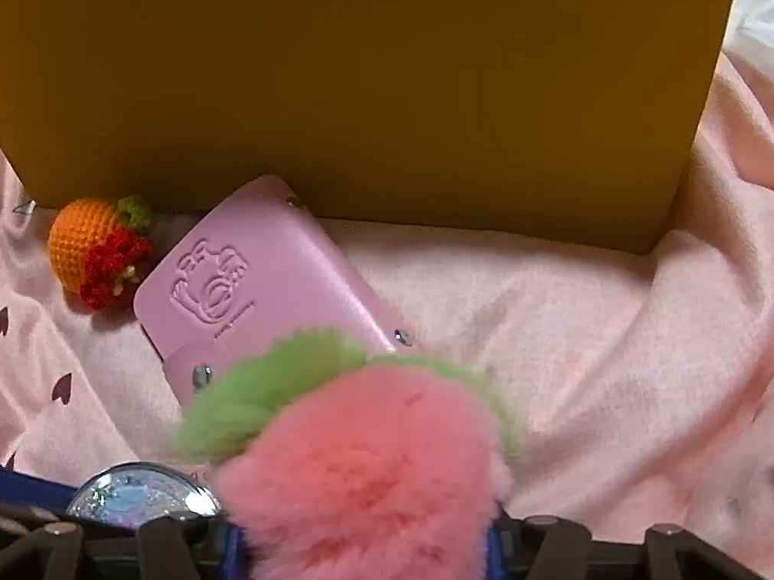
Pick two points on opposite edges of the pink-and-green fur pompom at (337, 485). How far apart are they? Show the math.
True size ≈ 6.2 cm
Opposite edges: (212, 487), (509, 483)
Apparent size = √((509 − 212)² + (487 − 483)²) = 297 px
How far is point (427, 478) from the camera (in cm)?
10.6
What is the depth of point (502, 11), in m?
0.136
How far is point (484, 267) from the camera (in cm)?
18.9
